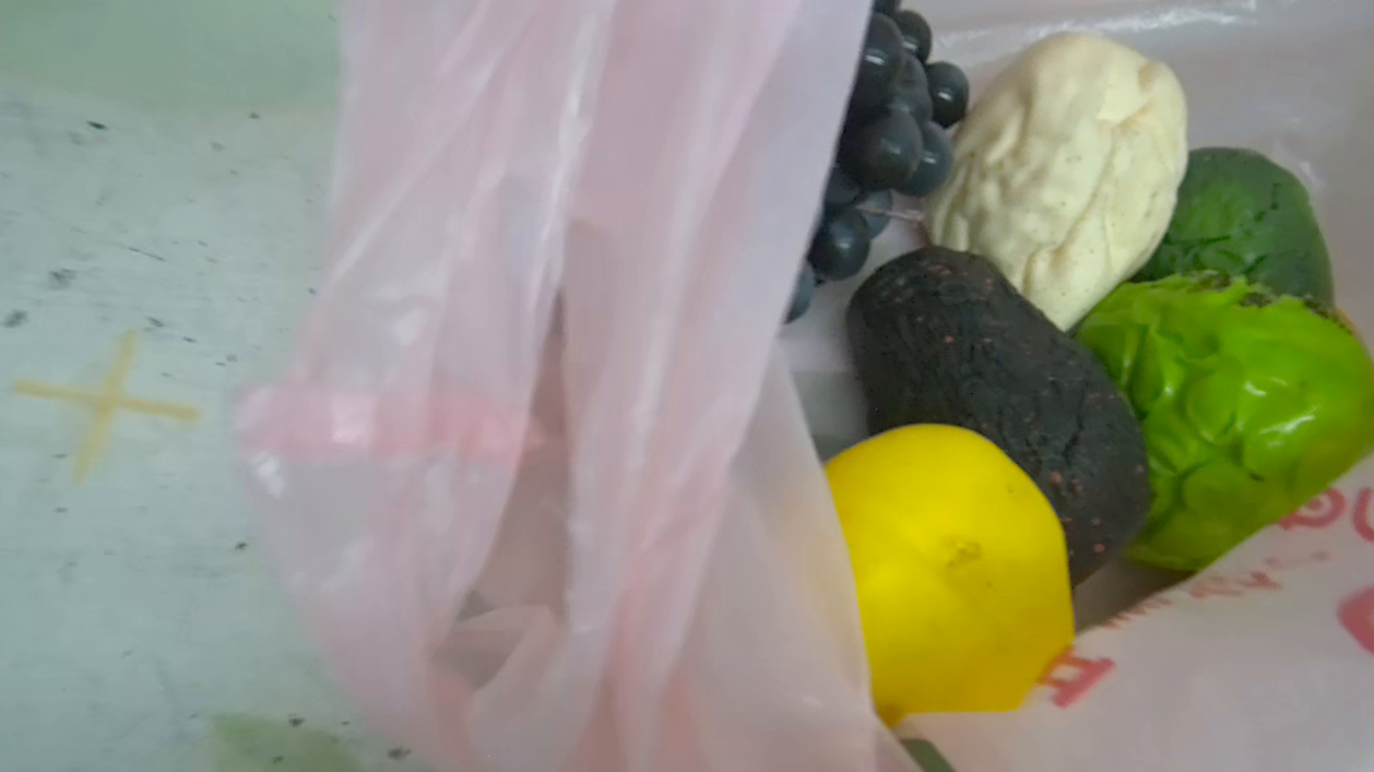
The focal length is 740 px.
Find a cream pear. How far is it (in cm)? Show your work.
Pixel: (1067, 166)
Opposite edges: (975, 105), (1166, 232)
Apparent size = √((1166 − 975)² + (232 − 105)²) = 229 px
Actual size ≈ 5.8 cm
Depth = focal length × actual size / apparent size = 740 × 5.8 / 229 = 18.7 cm
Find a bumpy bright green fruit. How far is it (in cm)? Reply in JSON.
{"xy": [1233, 415], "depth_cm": 16.2}
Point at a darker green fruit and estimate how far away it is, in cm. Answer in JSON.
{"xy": [1245, 225], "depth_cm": 19.9}
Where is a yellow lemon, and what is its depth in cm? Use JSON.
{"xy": [949, 575], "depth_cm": 13.1}
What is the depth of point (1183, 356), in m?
0.169
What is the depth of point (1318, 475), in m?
0.159
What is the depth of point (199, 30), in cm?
19.2
